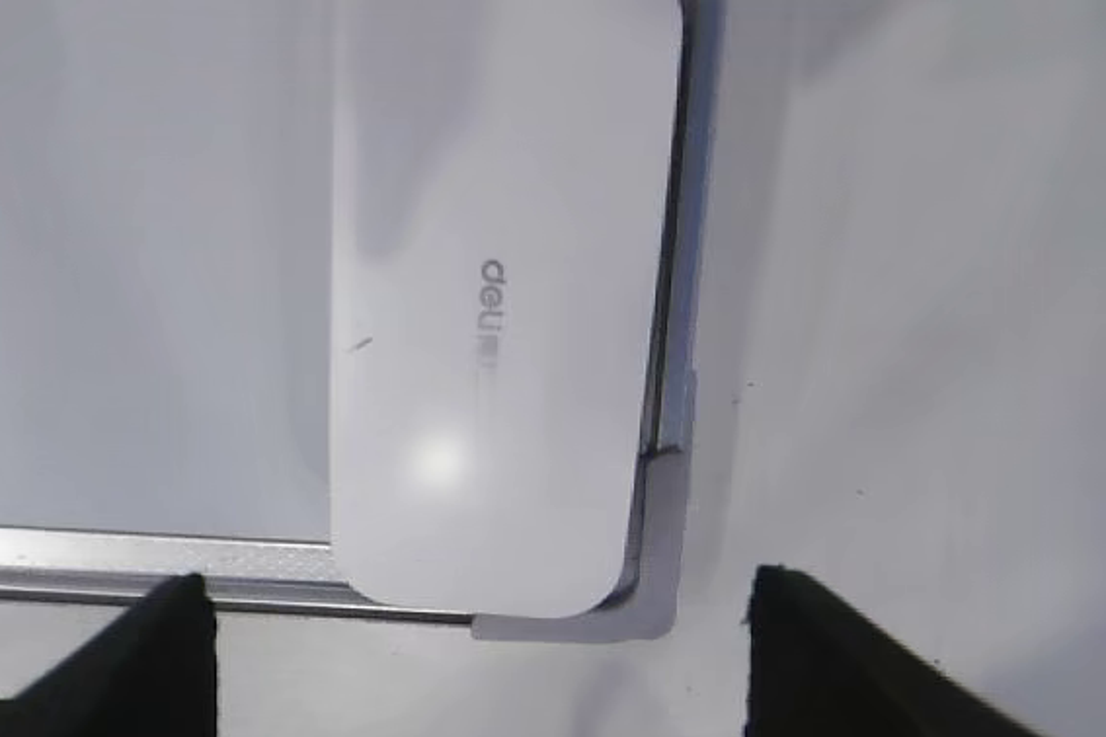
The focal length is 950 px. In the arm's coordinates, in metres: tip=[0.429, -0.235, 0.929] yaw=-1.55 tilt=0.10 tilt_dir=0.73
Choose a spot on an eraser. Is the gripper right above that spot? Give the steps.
Eraser: at (502, 293)
Where the gripper would land: (494, 436)
Offset right in the image ~ 0.001 m
Offset up in the image ~ 0.028 m
Image right, in the arm's axes = (cos(yaw), sin(yaw)) = (cos(-1.55), sin(-1.55)) = (0.021, -1.000)
Image up, in the arm's axes = (-sin(yaw), cos(yaw)) = (1.000, 0.021)
Move = offset right * image right + offset up * image up = 0.001 * (0.021, -1.000) + 0.028 * (1.000, 0.021) = (0.028, 0.000) m
Target = tip + move = (0.429, -0.235) + (0.028, 0.000) = (0.457, -0.235) m
Length of the move = sqrt(0.028**2 + 0.000**2) = 0.028 m
Lined up (within 0.02 m)? 0.028 >= 0.02, so no
